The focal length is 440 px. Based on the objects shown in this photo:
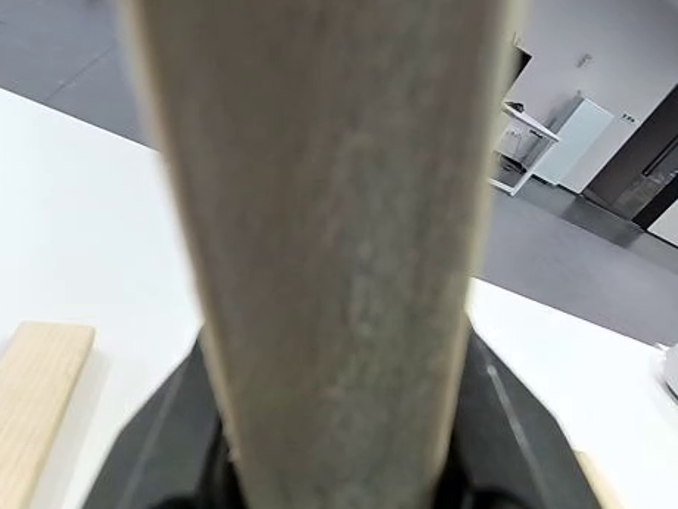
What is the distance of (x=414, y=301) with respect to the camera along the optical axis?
0.162 ft

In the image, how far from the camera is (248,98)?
4.1cm

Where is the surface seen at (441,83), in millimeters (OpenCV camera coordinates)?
(9, -15, 41)

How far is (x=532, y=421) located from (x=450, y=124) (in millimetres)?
40

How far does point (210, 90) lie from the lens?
4.0 centimetres

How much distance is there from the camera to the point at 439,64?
0.041 meters

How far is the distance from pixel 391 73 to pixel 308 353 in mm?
30

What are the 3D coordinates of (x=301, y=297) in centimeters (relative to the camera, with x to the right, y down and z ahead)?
(-0.4, 0.5, 4.8)

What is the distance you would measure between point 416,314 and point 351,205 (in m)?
0.015

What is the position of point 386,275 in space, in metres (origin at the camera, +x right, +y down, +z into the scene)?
(0.005, 0.002, 0.048)

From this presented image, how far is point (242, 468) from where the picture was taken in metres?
0.054

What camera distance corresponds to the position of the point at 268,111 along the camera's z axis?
0.041 m

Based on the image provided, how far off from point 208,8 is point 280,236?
21 mm

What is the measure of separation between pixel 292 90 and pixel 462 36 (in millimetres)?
15

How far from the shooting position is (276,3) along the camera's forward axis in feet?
0.126

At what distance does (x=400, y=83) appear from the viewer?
1.62 inches

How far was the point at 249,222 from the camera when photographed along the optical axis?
0.045 metres

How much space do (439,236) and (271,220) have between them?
0.017 metres
